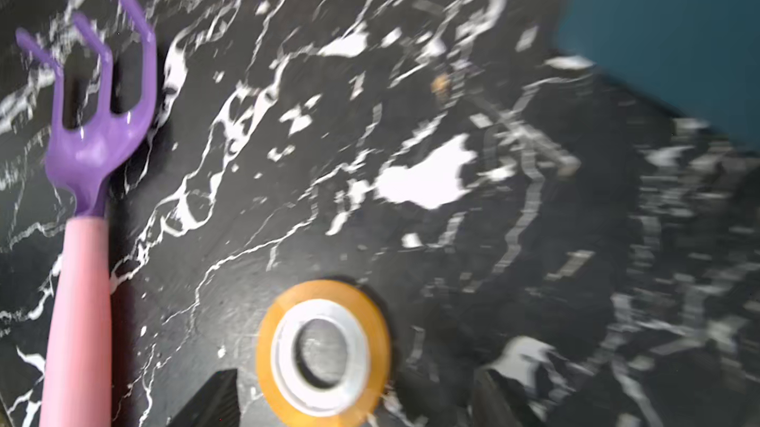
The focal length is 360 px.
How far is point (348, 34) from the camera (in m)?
0.18
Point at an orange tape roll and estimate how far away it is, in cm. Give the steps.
Pixel: (324, 413)
Opposite edges: (256, 359), (390, 359)
Span in pixels = 390 − 256 = 134 px
Real span ≈ 5.4 cm
Distance from the camera = focal length × real span / span in pixels = 360 × 5.4 / 134 = 14.5 cm
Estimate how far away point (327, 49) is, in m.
0.18
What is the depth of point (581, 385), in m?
0.12
